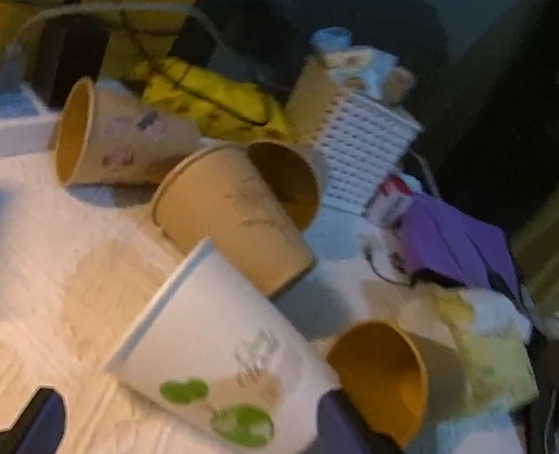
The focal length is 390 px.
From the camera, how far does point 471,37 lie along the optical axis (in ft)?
2.165

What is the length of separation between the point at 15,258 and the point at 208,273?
11.6 centimetres

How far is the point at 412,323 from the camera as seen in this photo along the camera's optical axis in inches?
10.70

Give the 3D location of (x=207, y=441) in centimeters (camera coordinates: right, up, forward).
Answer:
(-2.9, -9.6, 15.3)

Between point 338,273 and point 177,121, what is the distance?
0.165 meters

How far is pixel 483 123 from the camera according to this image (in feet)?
2.805

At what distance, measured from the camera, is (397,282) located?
340 millimetres

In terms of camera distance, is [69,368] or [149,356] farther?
[69,368]

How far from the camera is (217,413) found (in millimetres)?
129

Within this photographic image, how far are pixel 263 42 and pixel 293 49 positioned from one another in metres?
0.046

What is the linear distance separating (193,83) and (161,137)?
0.082 metres

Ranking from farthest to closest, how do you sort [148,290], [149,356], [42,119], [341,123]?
[341,123], [42,119], [148,290], [149,356]

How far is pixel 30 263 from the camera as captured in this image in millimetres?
171

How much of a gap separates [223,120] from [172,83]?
5.0cm

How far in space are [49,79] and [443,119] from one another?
80.4 cm

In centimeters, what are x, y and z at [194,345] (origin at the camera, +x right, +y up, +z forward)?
(-2.8, -4.0, 12.5)

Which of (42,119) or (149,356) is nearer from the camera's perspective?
(149,356)

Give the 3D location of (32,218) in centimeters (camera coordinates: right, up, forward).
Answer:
(-14.2, 1.0, 19.4)

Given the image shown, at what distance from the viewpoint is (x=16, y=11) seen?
20.2cm

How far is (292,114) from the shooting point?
371mm

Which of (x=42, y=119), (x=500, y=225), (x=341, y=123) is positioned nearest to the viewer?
(x=42, y=119)

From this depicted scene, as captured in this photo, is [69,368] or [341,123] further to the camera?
[341,123]

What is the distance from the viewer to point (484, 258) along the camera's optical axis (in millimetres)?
429
